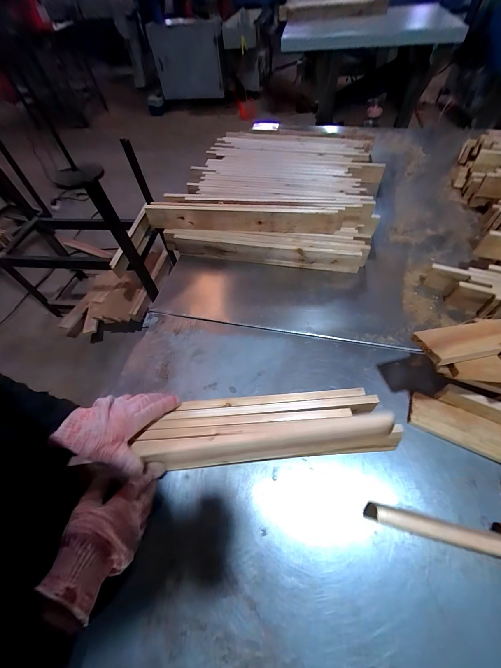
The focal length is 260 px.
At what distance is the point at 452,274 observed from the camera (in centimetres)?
59.9

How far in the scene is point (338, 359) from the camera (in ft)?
1.790

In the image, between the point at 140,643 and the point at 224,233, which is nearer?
the point at 140,643

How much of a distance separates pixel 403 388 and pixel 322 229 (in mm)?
440

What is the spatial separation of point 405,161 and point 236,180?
25.29 inches

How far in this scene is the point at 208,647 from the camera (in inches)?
13.67

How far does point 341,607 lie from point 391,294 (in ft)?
1.952

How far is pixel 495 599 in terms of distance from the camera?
1.130ft

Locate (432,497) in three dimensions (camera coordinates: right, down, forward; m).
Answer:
(0.287, 0.256, 0.411)

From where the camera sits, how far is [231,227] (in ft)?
2.359

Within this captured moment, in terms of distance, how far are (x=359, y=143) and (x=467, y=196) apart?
0.427 m

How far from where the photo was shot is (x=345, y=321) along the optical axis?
602 millimetres

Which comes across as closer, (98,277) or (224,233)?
(224,233)

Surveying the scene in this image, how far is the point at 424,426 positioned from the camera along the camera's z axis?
45.1cm

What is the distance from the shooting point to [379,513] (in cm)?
36.5

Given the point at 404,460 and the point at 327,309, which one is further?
the point at 327,309

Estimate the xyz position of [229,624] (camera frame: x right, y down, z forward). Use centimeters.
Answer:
(-2.7, 38.5, 35.6)

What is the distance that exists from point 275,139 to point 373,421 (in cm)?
112.9

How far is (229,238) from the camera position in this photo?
0.716m

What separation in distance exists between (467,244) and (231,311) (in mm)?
696

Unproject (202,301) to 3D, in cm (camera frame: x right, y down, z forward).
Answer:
(-12.3, -8.7, 68.2)

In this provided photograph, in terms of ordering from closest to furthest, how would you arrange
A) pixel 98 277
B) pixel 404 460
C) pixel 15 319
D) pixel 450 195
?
pixel 404 460
pixel 450 195
pixel 15 319
pixel 98 277

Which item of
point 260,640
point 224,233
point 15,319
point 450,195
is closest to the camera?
point 260,640
